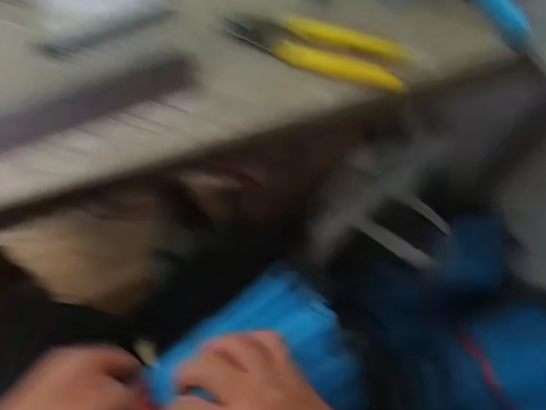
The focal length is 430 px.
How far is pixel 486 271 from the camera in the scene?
794 millimetres

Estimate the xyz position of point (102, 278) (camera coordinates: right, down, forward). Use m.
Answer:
(-0.393, 0.168, 0.959)

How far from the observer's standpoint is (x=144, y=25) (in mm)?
394

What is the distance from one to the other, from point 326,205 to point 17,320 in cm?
72.2

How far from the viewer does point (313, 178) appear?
741 mm

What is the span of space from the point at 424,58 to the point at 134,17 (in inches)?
10.87

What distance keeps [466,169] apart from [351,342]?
0.39 m

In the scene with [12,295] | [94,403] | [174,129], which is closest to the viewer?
[94,403]

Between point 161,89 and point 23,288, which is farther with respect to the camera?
point 23,288

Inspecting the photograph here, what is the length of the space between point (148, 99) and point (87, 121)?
0.178ft

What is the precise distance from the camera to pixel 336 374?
327 millimetres

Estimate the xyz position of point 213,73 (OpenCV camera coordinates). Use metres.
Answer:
(-0.054, -0.118, 0.382)

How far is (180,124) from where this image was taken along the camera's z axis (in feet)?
1.20

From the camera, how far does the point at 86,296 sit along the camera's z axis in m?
0.97

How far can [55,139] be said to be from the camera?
339 mm

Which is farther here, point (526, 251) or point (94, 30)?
point (526, 251)

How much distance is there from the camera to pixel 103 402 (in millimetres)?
266

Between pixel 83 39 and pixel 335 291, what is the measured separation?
507mm

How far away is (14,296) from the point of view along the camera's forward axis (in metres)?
0.90

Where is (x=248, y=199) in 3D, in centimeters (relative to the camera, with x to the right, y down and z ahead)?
(-4.5, -1.1, 78.2)

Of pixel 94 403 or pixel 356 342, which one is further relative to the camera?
pixel 356 342

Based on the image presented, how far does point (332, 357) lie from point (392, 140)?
0.47 meters

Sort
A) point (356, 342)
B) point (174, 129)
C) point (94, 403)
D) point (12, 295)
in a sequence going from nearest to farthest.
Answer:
point (94, 403) → point (174, 129) → point (356, 342) → point (12, 295)
